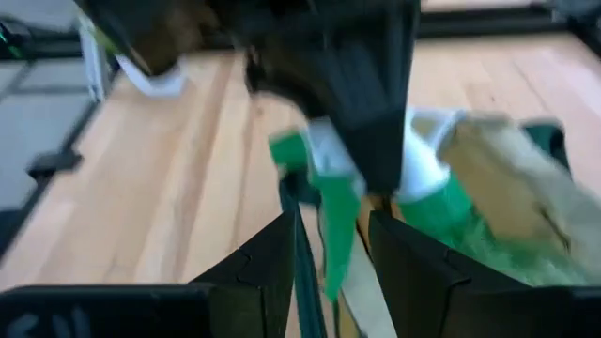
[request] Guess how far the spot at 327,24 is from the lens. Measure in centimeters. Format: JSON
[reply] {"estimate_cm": 10.7}
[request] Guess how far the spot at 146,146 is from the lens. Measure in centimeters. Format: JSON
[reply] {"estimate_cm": 38.3}
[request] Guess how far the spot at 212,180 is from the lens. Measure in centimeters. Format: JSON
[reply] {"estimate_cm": 34.4}
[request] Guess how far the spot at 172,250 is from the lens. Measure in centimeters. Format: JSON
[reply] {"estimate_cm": 29.4}
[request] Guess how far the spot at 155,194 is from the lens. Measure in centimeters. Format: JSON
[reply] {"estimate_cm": 33.6}
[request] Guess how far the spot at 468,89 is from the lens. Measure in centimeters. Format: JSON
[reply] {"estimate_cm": 41.7}
